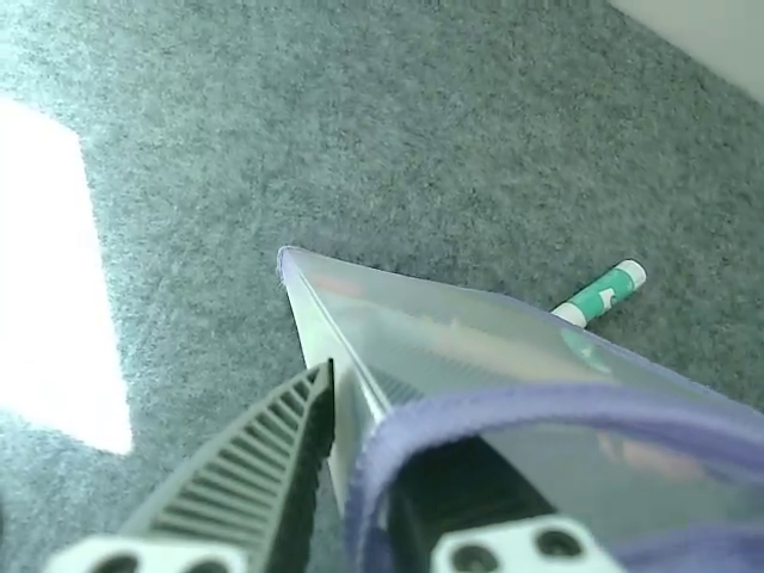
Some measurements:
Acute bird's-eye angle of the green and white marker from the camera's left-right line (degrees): 33
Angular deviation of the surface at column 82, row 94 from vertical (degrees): 90
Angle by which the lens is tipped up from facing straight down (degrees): 22
